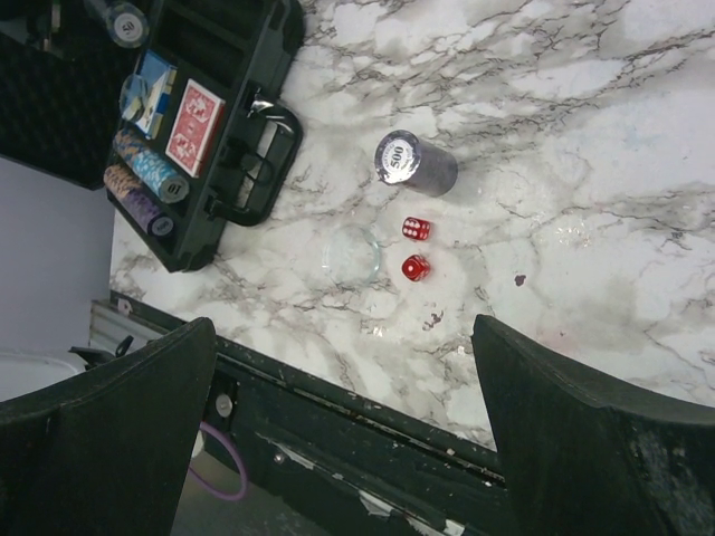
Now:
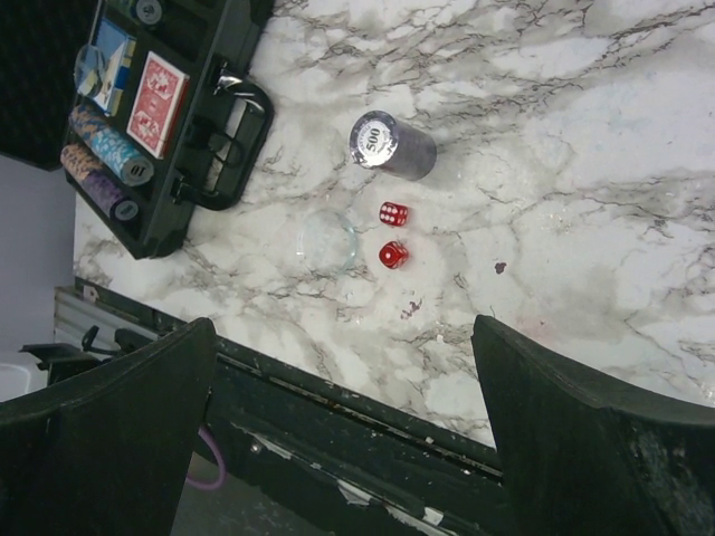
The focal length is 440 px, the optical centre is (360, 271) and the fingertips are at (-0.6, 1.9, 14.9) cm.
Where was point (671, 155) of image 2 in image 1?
[687, 170]
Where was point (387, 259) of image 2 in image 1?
[409, 272]
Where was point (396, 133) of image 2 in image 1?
[418, 151]
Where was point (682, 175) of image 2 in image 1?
[698, 189]
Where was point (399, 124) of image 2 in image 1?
[422, 143]
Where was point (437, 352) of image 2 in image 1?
[458, 363]
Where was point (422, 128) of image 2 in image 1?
[444, 147]
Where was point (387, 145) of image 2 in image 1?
[410, 162]
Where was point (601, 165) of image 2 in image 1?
[618, 180]
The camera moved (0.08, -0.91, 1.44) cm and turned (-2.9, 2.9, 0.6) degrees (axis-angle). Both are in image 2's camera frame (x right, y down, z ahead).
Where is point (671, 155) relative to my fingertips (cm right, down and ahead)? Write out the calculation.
Match in image 1: (687, 170)
Lens distortion: small
Without the rotation = (687, 170) rotated by (2.9, -2.9, -0.6) degrees = (656, 147)
Disparity in x = 656 − 671 = -15 px
Pixels from centre = 656 − 360 = 296 px
Depth = (focal length × move right − pixels from centre × move ahead) / disparity = (440 × 0.08 − 296 × 1.44) / (-15) = (35.2 − 426.24) / (-15) = -391.04 / (-15) = 26.1 cm
Right of the camera ≈ 18.8 cm
Down from the camera ≈ -7.0 cm
Offset = (right, down, depth) − fingertips = (18.8, -7.0, 26.1) − (-0.6, 1.9, 14.9) = (19.4, -8.9, 11.2) cm
Between the fingers? no
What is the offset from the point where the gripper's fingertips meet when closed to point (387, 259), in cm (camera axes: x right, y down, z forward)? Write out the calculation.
Match in image 1: (409, 272)
Lens distortion: small
Without the rotation = (409, 272) rotated by (2.9, -2.9, -0.6) degrees = (386, 249)
Disparity in y = 249 − 259 = -10 px
Pixels from centre = 249 − 271 = -22 px
Depth = (focal length × move down − pixels from centre × move ahead) / disparity = (440 × (-0.91) − (-22) × 1.44) / (-10) = (-400.4 − (-31.68)) / (-10) = -368.72 / (-10) = 36.9 cm
Right of the camera = (x − centre x) × depth / focal length = (387 − 360) × 36.9 / 440 = 2.3 cm
Down from the camera = (y − centre y) × depth / focal length = (259 − 271) × 36.9 / 440 = -1.0 cm
Offset = (right, down, depth) − fingertips = (2.3, -1.0, 36.9) − (-0.6, 1.9, 14.9) = (2.9, -2.9, 22.0) cm
Between the fingers? no
